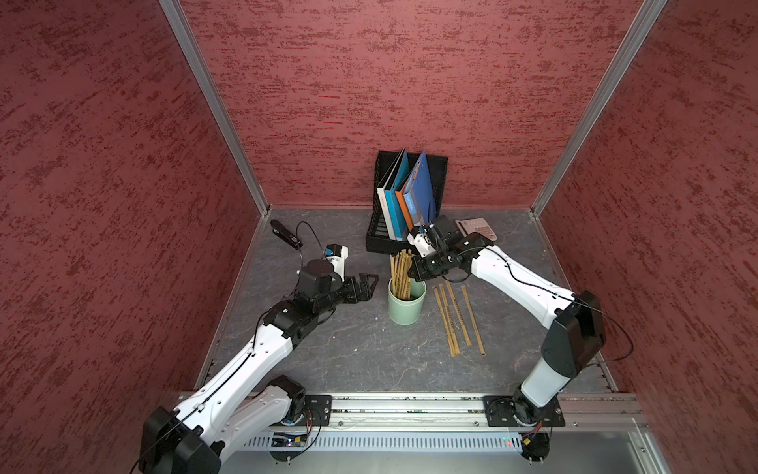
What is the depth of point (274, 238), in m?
1.123
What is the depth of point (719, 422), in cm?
58.3
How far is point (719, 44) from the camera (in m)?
0.586
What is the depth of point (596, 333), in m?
0.475
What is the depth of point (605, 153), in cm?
88.8
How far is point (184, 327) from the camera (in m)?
0.790
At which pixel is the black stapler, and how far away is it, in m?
(279, 230), 1.109 m
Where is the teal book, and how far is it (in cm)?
(395, 215), 92.4 cm
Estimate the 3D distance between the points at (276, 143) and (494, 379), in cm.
104.1
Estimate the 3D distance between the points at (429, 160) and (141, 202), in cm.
83.2
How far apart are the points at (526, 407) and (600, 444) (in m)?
0.270
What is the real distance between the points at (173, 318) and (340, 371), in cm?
46.4
